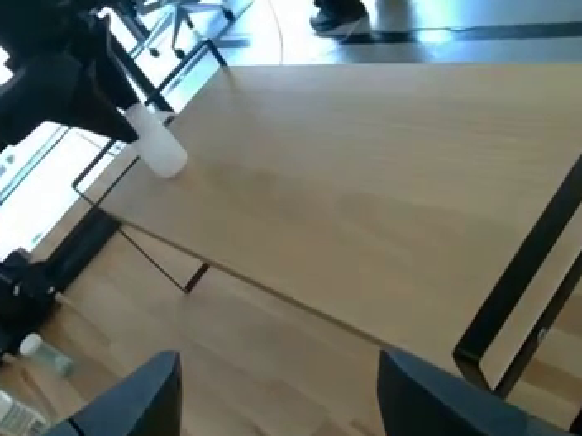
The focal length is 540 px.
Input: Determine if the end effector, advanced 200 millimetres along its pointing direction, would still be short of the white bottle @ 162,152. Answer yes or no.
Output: Yes
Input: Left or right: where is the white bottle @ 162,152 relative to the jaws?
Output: Going by the photo, left.
